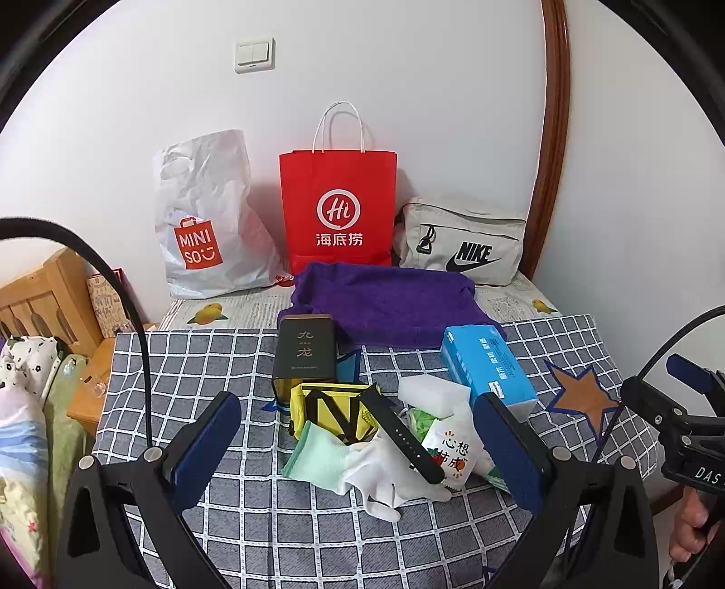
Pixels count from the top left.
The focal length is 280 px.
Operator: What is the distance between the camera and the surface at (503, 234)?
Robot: 589 mm
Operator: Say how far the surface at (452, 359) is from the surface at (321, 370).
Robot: 192 mm
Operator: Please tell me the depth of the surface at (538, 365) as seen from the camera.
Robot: 415 mm
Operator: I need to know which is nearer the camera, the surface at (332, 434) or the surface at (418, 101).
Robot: the surface at (332, 434)
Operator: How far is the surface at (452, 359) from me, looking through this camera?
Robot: 388 mm
